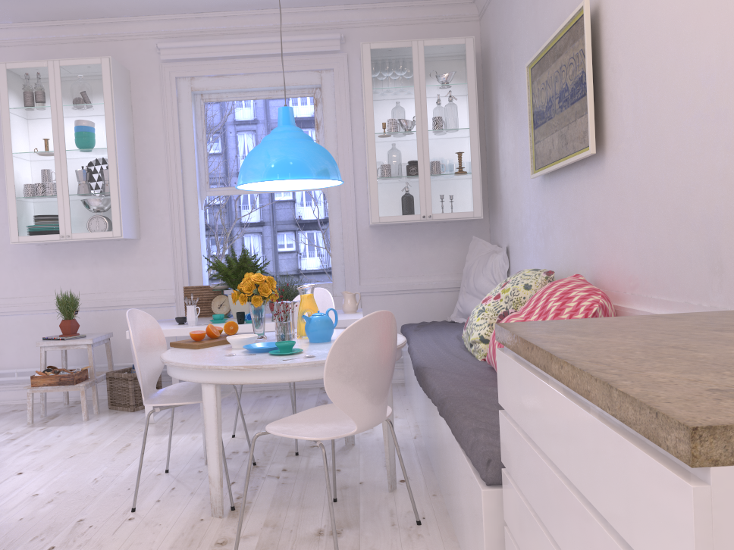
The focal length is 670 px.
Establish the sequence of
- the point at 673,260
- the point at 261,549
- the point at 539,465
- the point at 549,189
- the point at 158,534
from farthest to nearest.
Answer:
1. the point at 549,189
2. the point at 158,534
3. the point at 261,549
4. the point at 673,260
5. the point at 539,465

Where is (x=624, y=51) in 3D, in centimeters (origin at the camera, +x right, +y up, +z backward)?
(97, 84, -255)

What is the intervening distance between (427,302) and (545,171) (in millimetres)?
2055

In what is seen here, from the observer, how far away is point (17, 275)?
525 centimetres

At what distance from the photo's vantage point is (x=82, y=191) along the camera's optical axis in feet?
15.9

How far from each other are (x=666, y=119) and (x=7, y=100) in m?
4.47

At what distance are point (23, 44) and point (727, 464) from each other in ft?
18.9

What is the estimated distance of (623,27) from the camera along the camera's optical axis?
8.34ft

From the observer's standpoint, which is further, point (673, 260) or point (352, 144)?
point (352, 144)

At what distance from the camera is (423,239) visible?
5283mm

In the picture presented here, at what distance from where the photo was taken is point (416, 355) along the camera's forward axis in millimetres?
3563

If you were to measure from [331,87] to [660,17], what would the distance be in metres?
3.33

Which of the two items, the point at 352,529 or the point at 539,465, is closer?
the point at 539,465

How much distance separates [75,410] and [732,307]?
4410 mm

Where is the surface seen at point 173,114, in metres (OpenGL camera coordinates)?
(-1.51, 1.25, -5.22)

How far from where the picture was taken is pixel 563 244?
3420mm

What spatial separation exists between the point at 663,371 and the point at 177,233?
4.67 meters

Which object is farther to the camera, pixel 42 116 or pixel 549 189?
pixel 42 116

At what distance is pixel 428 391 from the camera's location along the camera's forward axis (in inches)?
113

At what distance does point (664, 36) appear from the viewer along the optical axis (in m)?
2.22

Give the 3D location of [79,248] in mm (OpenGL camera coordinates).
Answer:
(-2258, 211, -5250)

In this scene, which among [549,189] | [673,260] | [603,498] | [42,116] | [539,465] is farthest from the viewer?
[42,116]

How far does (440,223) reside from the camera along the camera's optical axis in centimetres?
528
